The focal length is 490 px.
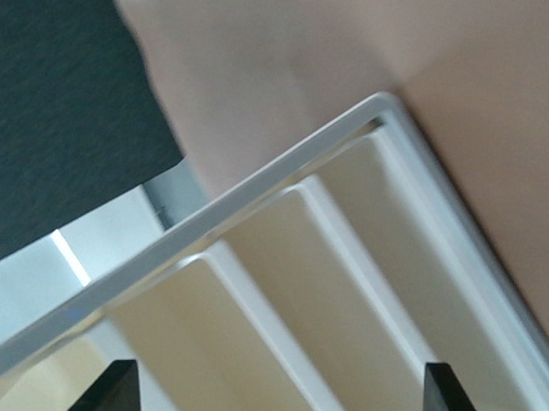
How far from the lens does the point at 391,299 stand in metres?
0.284

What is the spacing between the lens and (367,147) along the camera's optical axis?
0.319 meters

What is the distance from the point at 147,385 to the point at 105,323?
3.6 cm

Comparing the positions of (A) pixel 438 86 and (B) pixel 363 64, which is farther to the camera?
(B) pixel 363 64

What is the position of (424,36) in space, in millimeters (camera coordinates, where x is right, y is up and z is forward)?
(89, 99, 278)

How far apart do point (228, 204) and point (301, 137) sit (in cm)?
20.6

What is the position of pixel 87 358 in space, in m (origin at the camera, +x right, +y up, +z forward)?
(-0.094, -0.078, 0.253)

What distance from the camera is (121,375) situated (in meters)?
0.142

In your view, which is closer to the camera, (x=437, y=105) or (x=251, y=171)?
(x=437, y=105)

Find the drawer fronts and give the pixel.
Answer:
(283, 313)

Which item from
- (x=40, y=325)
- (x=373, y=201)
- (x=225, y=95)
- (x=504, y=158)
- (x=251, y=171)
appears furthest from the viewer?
(x=251, y=171)

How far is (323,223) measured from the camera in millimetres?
281

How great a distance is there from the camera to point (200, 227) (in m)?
0.251

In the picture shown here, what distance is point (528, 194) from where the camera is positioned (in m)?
0.274

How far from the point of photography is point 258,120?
1.615ft

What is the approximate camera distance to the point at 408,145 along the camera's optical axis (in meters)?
0.308

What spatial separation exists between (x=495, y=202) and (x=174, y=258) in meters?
0.200

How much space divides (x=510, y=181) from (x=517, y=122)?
0.039 metres
